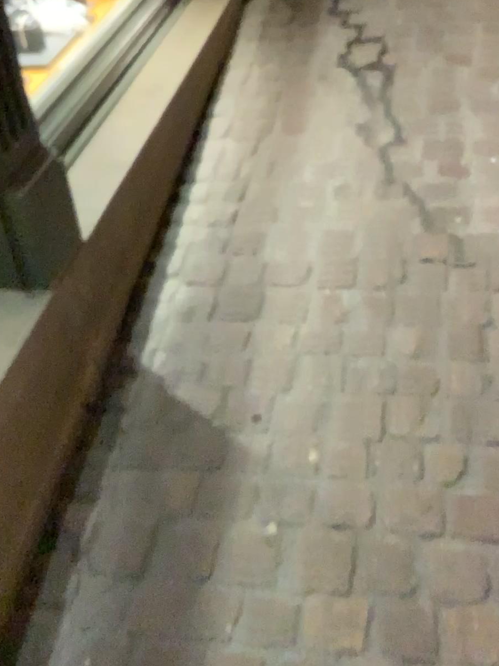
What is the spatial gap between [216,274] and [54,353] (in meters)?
0.52

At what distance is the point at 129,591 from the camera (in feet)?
4.73

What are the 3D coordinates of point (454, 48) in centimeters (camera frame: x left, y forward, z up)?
(-63, 271, 88)

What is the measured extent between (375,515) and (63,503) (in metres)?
0.54

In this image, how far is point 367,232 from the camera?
2060 mm

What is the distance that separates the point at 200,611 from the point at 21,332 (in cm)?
53

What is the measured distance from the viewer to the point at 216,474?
1.59m

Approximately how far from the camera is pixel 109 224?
186 centimetres

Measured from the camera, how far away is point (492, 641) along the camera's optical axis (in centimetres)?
130

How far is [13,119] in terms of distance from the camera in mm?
1519

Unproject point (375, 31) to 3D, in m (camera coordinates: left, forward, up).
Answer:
(-0.41, 2.84, 0.97)

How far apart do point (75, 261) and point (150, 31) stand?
1233mm

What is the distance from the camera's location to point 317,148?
236 centimetres

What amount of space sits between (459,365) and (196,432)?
51 cm

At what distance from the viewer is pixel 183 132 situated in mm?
2442

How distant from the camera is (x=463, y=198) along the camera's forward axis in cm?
212

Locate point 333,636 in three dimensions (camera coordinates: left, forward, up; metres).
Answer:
(-0.12, 1.34, -0.44)
